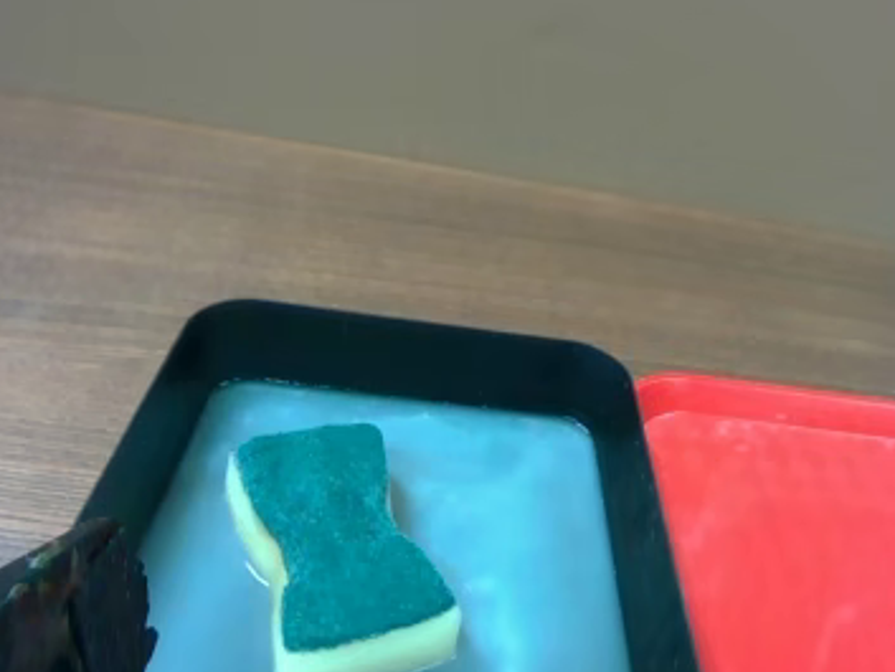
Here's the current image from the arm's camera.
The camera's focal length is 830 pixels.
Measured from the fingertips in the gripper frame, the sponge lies 0.057 metres left, 0.126 metres down and 0.106 metres forward.
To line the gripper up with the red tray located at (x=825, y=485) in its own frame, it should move 0.125 metres right and 0.184 metres down.
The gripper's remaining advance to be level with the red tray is 0.226 metres.
